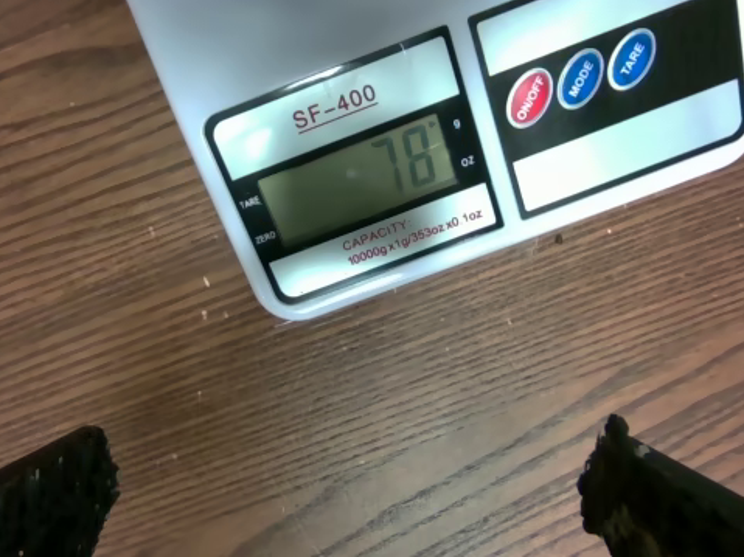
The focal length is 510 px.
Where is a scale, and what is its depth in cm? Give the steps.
Location: (415, 129)
Edges: (196, 159), (735, 159)
Size in the image = 735 − 196 = 539 px
True size ≈ 15.2 cm
Depth = focal length × true size / size in the image = 510 × 15.2 / 539 = 14.4 cm
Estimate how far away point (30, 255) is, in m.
0.157
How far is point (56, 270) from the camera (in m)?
0.158
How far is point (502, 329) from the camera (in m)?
0.166
